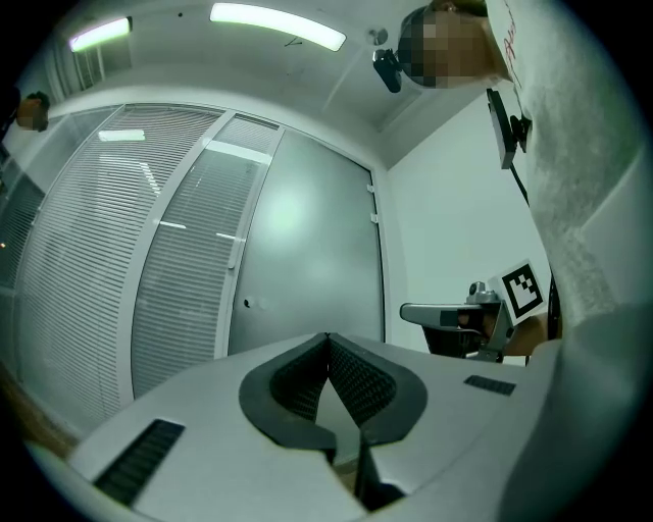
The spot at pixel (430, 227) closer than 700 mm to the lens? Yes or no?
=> No.
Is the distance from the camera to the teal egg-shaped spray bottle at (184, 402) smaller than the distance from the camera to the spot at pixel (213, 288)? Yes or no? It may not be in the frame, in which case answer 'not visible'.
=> not visible
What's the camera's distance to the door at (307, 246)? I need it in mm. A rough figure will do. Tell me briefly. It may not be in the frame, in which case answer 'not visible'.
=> Close to 694 mm.
